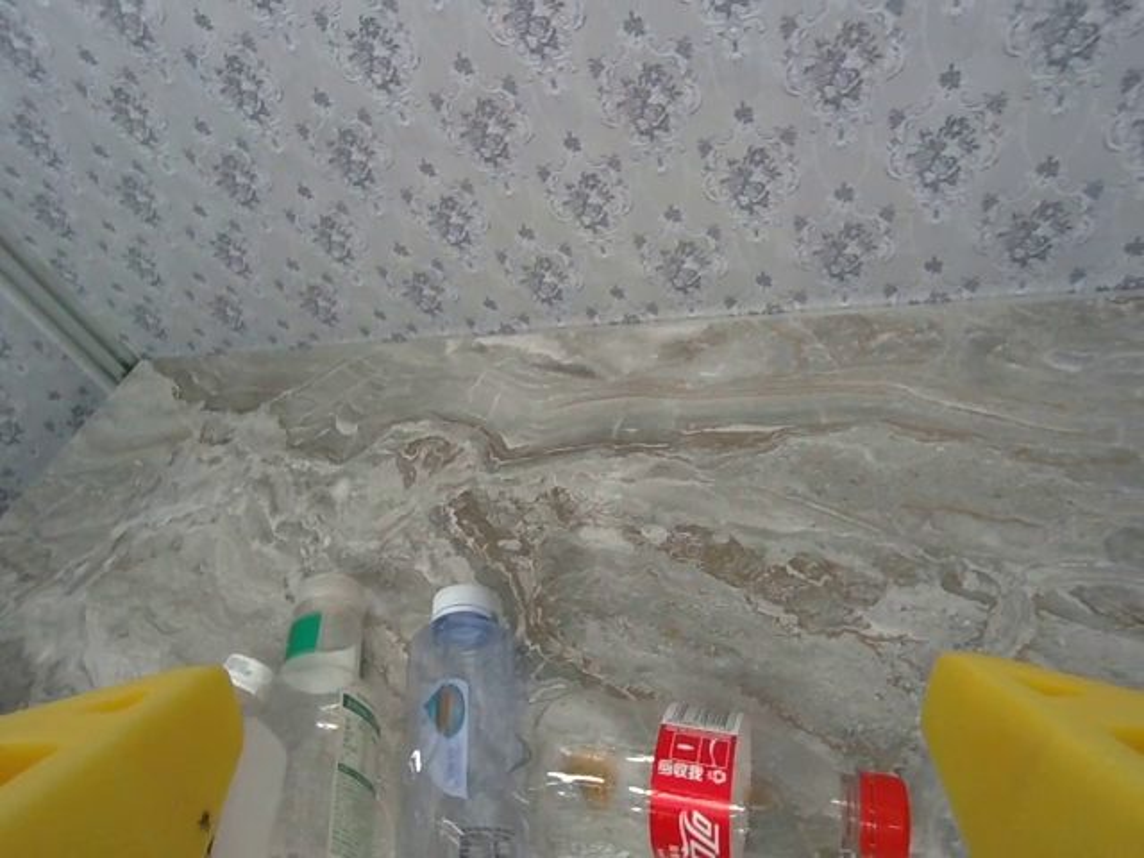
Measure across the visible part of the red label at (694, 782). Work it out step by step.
Actual size ≈ 3.0 cm
Edges: (652, 781), (732, 784)
Size in pixels = √((732 − 652)² + (784 − 781)²) = 80 px
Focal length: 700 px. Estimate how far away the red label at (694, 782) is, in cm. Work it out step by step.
Distance = focal length × actual size ÷ size in pixels = 700 × 3.0 ÷ 80 = 26.2 cm
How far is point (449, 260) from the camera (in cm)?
57.9
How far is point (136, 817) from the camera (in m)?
0.074
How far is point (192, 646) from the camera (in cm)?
46.3
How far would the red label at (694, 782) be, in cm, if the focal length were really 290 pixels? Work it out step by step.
Distance = focal length × actual size ÷ size in pixels = 290 × 3.0 ÷ 80 = 10.9 cm
